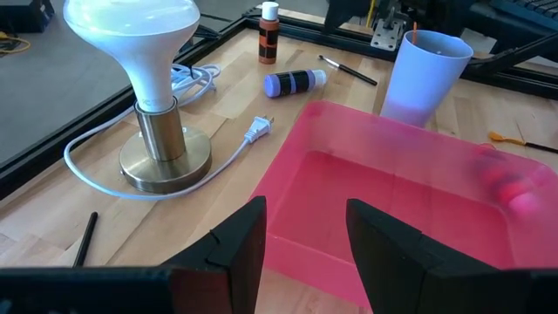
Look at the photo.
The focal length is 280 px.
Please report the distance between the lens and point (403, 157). 32.6 cm
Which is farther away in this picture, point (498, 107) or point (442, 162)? point (498, 107)
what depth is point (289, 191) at 30.9 cm
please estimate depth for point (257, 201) 10.1 cm
